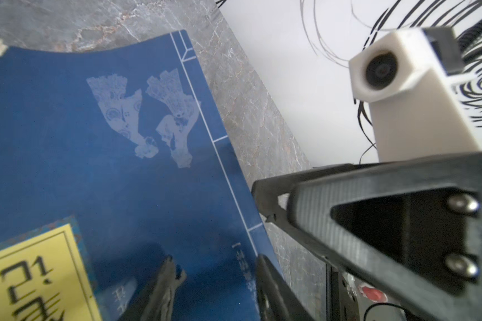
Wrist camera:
After mirroring the image left-to-right, on which side of the gripper, right or left, would the dark blue book at x=98, y=182 sit?
[A] left [B] right
Answer: B
To bring the yellow label at x=27, y=283 to the middle of the view, should the image content be dragged left or right?
[A] left [B] right
Answer: B
